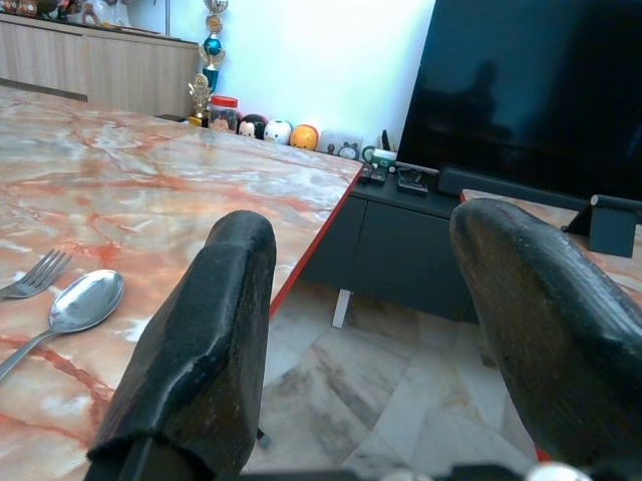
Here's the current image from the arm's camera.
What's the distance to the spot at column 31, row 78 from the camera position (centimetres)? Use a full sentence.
The camera is separated from the spot at column 31, row 78 by 115.7 centimetres.

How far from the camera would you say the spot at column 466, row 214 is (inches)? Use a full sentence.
The camera is separated from the spot at column 466, row 214 by 3.8 inches.

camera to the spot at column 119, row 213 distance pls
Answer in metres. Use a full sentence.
The spot at column 119, row 213 has a depth from the camera of 0.459 metres.

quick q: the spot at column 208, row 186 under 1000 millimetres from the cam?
yes

